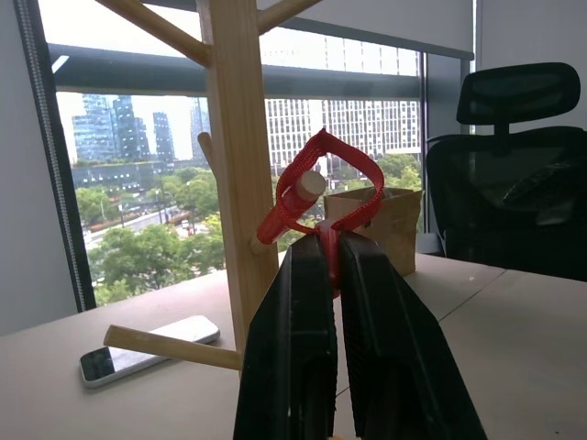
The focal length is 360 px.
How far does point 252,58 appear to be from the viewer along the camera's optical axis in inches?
5.85

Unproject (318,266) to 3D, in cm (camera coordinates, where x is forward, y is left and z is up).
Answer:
(7.8, -0.6, -0.9)

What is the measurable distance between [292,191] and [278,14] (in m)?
0.095

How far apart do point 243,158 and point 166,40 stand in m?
0.050

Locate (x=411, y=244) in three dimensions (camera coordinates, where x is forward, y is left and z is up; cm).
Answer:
(59.9, -19.6, -3.7)

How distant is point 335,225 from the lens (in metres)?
0.100

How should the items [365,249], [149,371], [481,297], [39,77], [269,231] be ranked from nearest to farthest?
1. [365,249]
2. [269,231]
3. [149,371]
4. [481,297]
5. [39,77]

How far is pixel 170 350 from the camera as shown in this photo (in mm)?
143

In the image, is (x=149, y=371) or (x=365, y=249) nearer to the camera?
(x=365, y=249)

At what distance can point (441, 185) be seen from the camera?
3.337ft

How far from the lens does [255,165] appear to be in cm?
14.9

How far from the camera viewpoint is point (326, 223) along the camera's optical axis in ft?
0.339

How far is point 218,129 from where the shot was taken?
0.143m

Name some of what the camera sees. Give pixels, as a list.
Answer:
- black office chair [532,182]

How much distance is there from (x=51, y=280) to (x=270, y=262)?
71.3 centimetres

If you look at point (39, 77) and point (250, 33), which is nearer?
point (250, 33)

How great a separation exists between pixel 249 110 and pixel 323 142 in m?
0.061

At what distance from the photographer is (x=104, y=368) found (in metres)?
0.386
